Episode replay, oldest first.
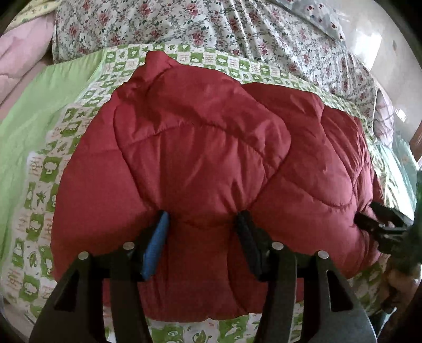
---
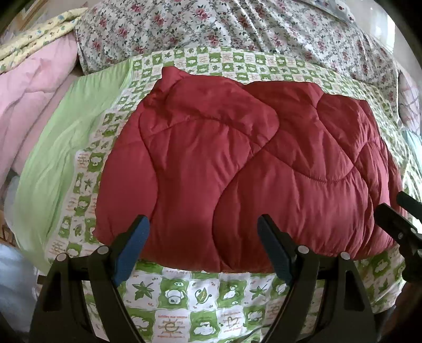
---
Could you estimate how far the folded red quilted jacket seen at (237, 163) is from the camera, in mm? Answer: ~157 millimetres
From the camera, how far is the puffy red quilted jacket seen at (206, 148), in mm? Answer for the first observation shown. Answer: ~122 millimetres
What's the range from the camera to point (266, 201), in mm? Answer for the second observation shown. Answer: ~134 millimetres
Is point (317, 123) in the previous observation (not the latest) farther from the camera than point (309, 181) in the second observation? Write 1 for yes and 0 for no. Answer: 1
